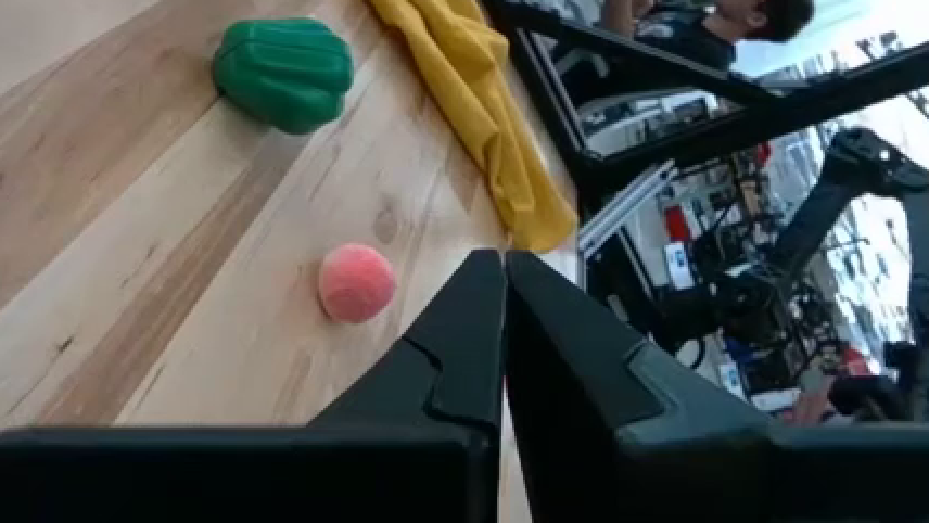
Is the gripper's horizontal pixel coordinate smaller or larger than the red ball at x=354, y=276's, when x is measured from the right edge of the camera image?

smaller

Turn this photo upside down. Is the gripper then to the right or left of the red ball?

left

